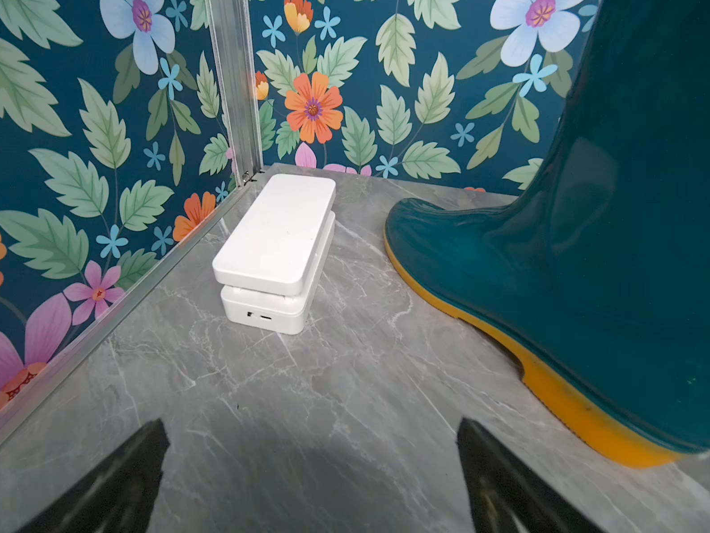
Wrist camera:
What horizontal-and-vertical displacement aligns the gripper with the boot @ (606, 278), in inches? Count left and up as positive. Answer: (-5.8, 0.5)
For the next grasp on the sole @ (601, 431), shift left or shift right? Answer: right
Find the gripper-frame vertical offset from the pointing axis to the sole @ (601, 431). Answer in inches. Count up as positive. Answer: -2.5
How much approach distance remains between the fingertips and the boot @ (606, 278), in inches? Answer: 2.8
